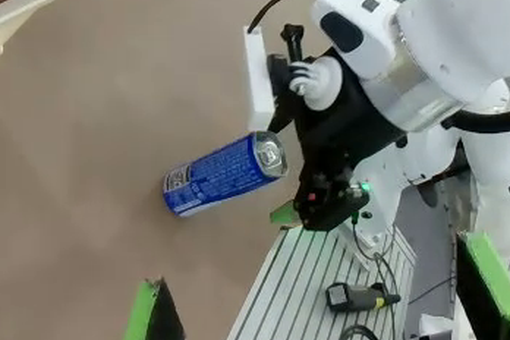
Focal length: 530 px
To pick up the can at (248, 164), how wide is it across? Use millimetres.

44mm.

What's the camera depth reading for the can at (248, 164)? Use millimetres.

452mm.

